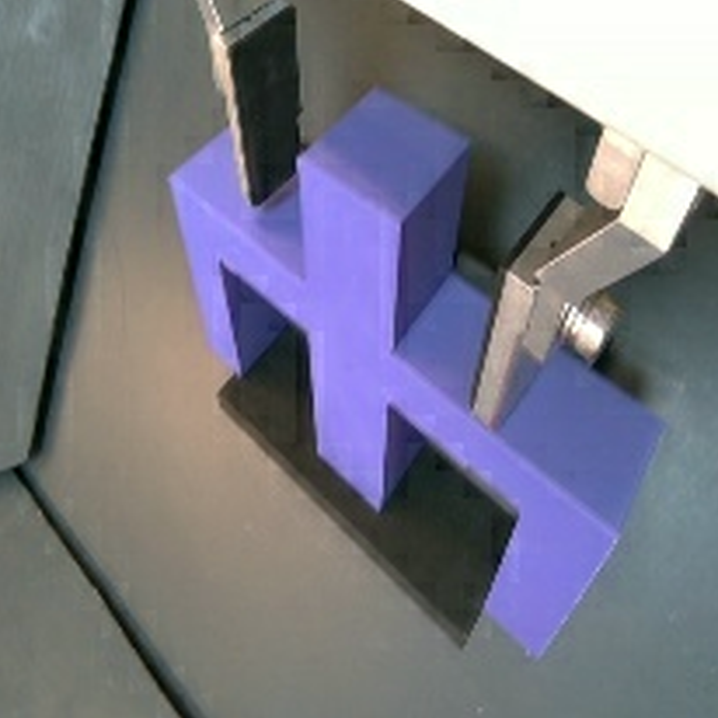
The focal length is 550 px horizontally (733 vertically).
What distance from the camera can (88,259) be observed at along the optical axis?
31.6cm

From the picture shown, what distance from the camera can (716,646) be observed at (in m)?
0.176

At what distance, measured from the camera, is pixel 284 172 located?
16.5 centimetres

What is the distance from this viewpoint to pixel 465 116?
209mm

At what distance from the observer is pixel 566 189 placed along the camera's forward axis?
0.193 m

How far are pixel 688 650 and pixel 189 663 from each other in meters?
0.237

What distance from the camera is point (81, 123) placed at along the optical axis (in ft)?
0.960

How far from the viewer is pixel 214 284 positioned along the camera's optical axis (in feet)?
0.649

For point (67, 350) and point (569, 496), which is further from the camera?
point (67, 350)

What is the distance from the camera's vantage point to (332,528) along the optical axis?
0.243 m

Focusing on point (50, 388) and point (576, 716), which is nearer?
point (576, 716)

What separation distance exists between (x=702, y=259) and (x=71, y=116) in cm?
29.8

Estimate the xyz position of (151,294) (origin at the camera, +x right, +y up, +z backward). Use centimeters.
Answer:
(-11.3, 2.6, -29.2)

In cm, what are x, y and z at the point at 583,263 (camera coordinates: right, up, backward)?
(4.1, 1.3, -10.0)

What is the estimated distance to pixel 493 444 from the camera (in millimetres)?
135

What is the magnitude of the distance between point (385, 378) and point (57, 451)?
277 mm

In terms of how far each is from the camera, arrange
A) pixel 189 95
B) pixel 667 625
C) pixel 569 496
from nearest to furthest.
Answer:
1. pixel 569 496
2. pixel 667 625
3. pixel 189 95

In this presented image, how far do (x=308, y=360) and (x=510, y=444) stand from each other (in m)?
0.118

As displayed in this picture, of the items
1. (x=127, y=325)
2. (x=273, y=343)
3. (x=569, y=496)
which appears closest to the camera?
(x=569, y=496)

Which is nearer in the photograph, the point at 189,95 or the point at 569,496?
the point at 569,496

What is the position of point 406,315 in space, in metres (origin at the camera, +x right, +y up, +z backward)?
(0.012, 0.008, -0.143)

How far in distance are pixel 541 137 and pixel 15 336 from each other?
30.1cm

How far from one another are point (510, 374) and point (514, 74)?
0.370 feet
